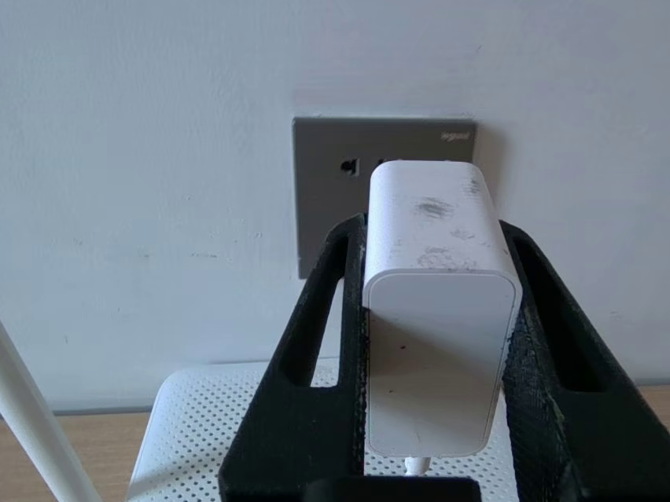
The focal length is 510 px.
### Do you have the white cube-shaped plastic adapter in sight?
yep

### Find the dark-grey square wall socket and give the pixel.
[332, 187]

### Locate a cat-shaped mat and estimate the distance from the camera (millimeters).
no cat-shaped mat in view

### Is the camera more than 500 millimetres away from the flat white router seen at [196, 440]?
nope

